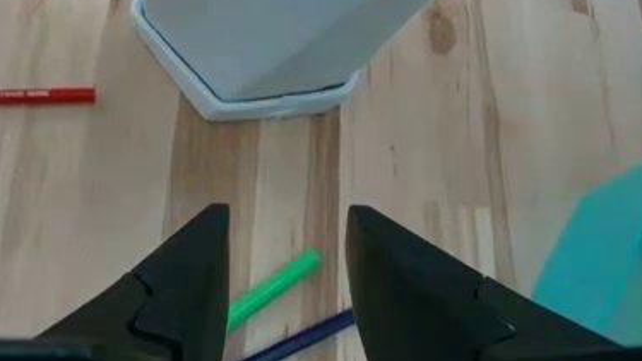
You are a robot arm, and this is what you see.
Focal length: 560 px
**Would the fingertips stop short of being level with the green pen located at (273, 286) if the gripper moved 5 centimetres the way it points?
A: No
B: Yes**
B

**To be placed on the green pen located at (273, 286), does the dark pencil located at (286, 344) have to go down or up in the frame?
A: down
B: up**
B

